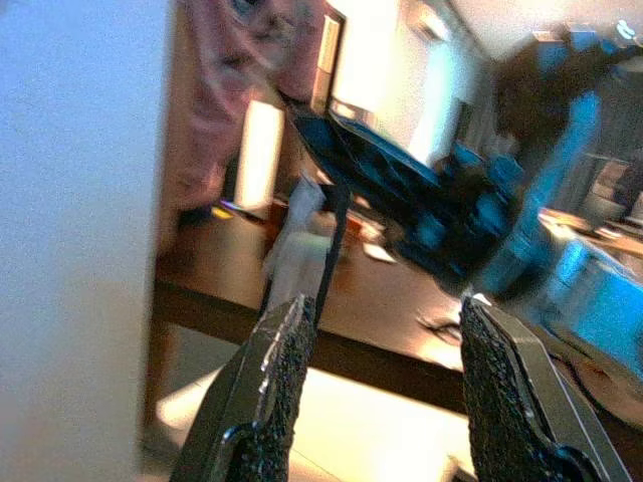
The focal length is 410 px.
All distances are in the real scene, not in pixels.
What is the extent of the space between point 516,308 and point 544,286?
1.8cm

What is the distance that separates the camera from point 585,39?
6.57 inches

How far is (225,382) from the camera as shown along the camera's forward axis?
7.8cm

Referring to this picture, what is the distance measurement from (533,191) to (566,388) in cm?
11.3

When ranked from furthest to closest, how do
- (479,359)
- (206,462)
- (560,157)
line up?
(560,157) → (479,359) → (206,462)

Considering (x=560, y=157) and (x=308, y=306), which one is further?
(x=560, y=157)

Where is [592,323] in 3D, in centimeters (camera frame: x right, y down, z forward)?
(12.0, 3.8, 18.9)

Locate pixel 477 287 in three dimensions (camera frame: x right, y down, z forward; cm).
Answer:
(6.7, 2.2, 18.8)

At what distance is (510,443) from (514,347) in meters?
0.018

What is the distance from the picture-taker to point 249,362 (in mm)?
81

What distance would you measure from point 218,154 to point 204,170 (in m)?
0.046

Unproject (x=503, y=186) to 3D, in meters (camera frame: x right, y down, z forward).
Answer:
(0.071, -0.022, 0.168)

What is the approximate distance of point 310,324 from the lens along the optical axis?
0.364 feet

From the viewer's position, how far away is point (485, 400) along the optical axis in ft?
0.286

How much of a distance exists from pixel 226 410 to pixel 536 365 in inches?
2.28

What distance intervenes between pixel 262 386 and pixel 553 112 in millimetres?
166

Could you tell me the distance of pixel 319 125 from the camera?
0.175 metres

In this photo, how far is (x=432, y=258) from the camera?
0.183 metres

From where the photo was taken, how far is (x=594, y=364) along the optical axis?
204mm

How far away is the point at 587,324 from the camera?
19.0cm

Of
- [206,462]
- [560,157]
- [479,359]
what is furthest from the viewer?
[560,157]

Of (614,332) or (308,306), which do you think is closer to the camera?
(308,306)

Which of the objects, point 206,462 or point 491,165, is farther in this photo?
point 491,165
